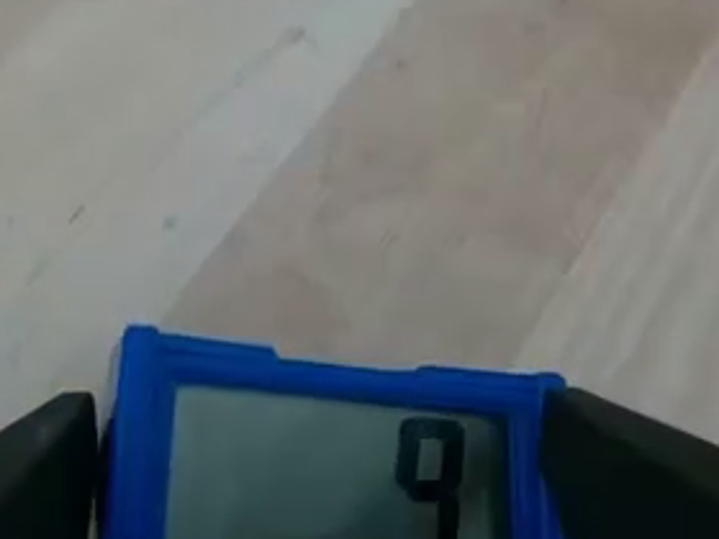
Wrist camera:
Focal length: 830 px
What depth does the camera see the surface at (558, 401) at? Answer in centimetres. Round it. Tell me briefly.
The surface at (558, 401) sits 11 cm from the camera.
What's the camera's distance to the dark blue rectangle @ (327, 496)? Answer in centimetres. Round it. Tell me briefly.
The dark blue rectangle @ (327, 496) lies at roughly 11 cm from the camera.
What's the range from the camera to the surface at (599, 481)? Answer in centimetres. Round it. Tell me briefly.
Looking through the camera, the surface at (599, 481) is about 10 cm away.
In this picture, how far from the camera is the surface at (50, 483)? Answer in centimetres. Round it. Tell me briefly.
In this image, the depth of the surface at (50, 483) is roughly 8 cm.
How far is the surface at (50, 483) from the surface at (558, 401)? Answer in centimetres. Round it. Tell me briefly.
From the surface at (50, 483) to the surface at (558, 401) it is 6 cm.
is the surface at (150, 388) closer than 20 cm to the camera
yes
